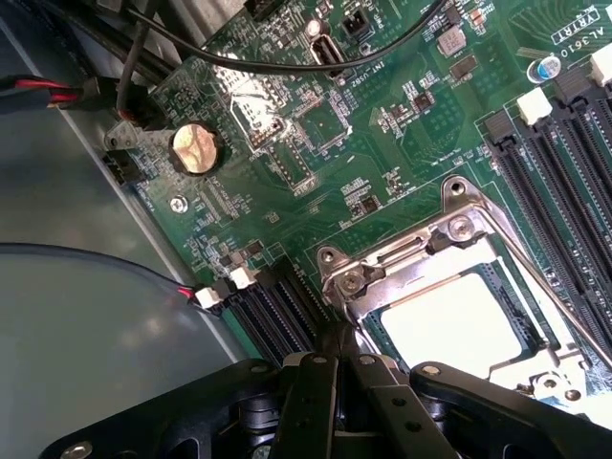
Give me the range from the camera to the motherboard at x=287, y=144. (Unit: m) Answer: The motherboard at x=287, y=144 sits about 0.149 m away.
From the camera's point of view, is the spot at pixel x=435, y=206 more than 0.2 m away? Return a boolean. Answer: False
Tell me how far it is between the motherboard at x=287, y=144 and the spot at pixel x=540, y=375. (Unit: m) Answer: Best guess: 0.133 m.
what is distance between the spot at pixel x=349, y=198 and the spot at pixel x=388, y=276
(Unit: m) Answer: They're about 0.034 m apart.
